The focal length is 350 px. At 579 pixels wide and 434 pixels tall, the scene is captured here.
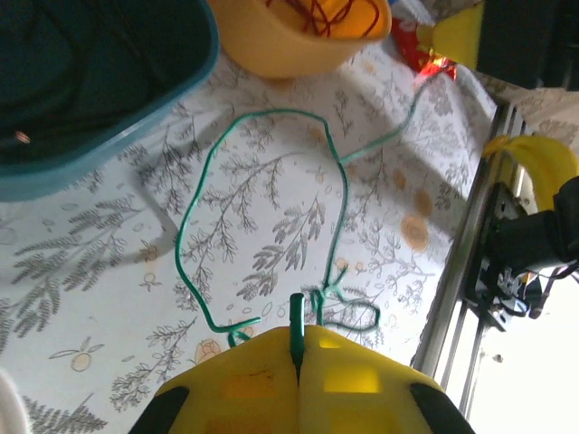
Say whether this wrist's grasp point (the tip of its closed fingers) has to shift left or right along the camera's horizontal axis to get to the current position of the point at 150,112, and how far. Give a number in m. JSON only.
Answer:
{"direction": "left", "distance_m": 0.067}

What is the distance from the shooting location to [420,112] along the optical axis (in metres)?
0.422

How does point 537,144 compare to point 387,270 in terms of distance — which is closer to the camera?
point 387,270

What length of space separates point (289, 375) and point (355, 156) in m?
0.286

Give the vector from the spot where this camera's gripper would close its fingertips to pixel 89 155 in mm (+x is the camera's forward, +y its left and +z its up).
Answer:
(49, 85, 60)

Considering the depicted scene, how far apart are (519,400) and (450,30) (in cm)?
36.9

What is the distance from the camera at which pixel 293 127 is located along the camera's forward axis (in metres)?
0.299

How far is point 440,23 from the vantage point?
0.707 feet

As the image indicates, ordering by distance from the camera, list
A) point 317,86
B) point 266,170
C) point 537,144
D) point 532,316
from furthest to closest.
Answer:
point 537,144 → point 532,316 → point 317,86 → point 266,170

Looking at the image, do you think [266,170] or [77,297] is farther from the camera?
[266,170]

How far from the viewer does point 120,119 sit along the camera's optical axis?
217mm

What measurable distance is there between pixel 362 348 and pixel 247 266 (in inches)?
6.58

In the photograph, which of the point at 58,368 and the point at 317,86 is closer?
the point at 58,368

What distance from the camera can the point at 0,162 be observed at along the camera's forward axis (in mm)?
176

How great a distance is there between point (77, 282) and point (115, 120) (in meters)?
0.099

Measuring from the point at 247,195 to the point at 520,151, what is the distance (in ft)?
1.467

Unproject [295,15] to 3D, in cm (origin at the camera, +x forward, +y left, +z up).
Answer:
(34.0, -0.3, 19.6)

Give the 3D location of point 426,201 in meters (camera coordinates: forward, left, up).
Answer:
(0.376, -0.143, 0.018)

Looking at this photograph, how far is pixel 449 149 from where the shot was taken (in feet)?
1.425

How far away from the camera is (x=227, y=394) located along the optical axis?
0.214 feet

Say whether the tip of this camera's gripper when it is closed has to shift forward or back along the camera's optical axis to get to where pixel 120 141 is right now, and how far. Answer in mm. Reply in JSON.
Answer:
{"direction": "forward", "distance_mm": 60}

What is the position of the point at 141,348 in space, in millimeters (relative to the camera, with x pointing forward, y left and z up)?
(189, 82, -71)

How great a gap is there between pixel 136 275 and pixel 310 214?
137 millimetres

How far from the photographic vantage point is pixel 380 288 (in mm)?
300

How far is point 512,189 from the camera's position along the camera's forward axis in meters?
0.490

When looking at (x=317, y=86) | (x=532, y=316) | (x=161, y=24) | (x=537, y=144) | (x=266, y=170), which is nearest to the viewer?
(x=161, y=24)

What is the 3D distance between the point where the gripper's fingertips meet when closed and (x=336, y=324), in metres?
0.180
